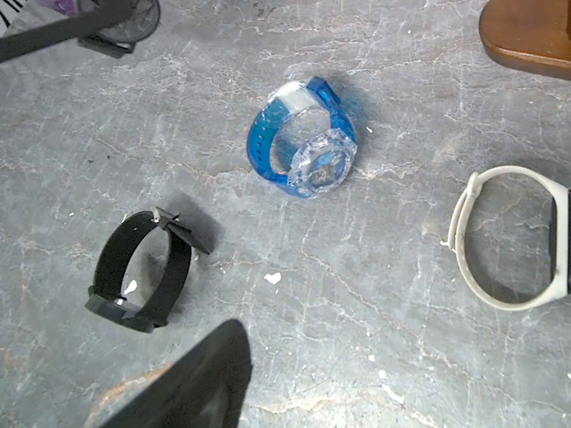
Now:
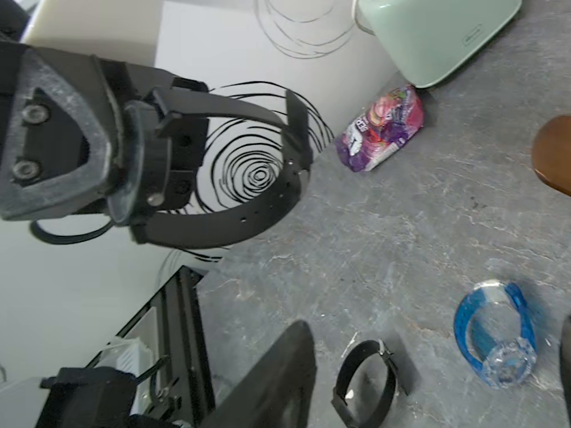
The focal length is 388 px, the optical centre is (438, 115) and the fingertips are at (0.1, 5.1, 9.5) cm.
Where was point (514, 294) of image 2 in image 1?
[320, 89]
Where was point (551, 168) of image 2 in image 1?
out of view
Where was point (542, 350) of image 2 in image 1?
[364, 140]
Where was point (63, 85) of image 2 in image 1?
out of view
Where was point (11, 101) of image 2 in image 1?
out of view
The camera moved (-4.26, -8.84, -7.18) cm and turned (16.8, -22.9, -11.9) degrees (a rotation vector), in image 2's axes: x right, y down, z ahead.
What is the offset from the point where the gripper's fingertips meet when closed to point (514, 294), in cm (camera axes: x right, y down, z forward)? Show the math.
In image 1: (320, 89)
Lens distortion: small, but non-square pixels can throw off triangulation
Depth by eye ≈ 33.4 cm
Right of the camera ≈ 6.6 cm
Down from the camera ≈ 14.4 cm
Offset = (right, down, depth) - fingertips = (6.6, 14.4, 33.4) - (0.1, 5.1, 9.5) = (6.5, 9.3, 23.9) cm
If I closed now, would that point be between the fingertips? no
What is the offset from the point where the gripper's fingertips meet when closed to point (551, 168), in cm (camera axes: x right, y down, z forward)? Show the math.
In image 1: out of view, so can't triangulate
Depth by eye ≈ 24.3 cm
Right of the camera ≈ 7.1 cm
Down from the camera ≈ 3.1 cm
Offset = (right, down, depth) - fingertips = (7.1, 3.1, 24.3) - (0.1, 5.1, 9.5) = (7.0, -2.0, 14.8) cm
If I closed now, would that point be between the fingertips? no
